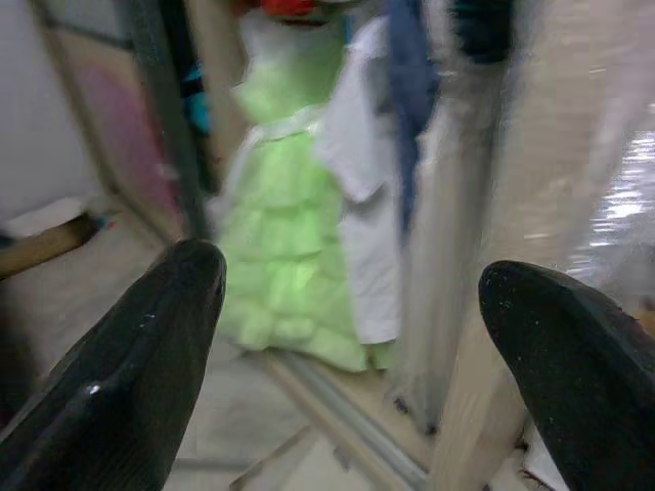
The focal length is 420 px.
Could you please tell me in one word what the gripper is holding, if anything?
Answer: Nothing
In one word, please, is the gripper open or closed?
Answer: Open
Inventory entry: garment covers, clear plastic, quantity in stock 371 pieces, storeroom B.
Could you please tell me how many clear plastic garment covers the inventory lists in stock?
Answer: The inventory lists 371 pieces in stock.
distance from camera to the white cloth seen at (362, 173)? Spell it out.
Answer: fifty-five centimetres
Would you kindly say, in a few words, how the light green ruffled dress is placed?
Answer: Hanging upright
